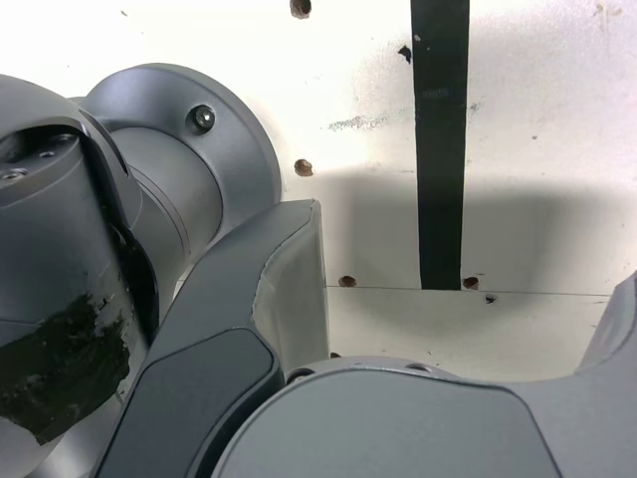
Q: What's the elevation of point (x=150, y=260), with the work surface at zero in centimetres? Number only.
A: 8.0
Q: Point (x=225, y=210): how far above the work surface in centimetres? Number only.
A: 2.2
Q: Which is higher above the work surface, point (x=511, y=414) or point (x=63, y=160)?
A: point (x=511, y=414)
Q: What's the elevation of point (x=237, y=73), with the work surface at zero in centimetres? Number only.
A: 0.0
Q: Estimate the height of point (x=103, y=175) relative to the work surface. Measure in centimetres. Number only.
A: 8.4
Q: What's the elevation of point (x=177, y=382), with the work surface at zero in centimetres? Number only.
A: 13.2
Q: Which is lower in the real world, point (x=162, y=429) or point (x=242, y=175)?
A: point (x=242, y=175)
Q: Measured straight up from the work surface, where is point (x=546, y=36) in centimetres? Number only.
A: 0.0
